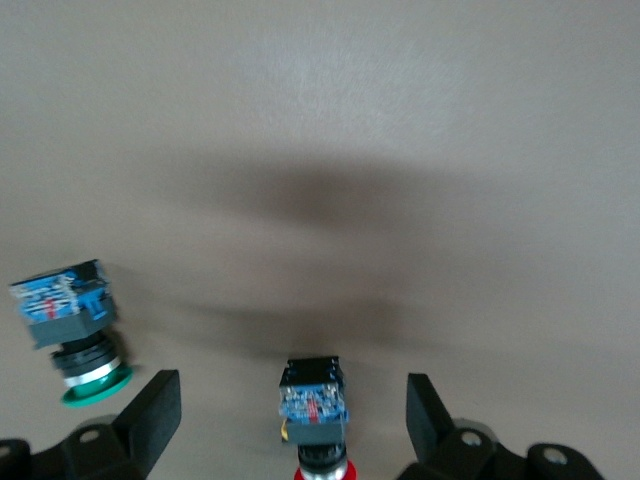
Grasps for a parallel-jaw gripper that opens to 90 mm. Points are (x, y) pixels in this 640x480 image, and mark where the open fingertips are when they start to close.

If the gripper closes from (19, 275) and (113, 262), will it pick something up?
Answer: Yes

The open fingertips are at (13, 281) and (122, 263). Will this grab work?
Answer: Yes

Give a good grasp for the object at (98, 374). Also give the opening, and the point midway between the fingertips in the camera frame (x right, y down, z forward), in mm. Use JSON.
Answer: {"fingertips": [[43, 351], [146, 304]], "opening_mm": 80, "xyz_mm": [-139, 53, 234]}

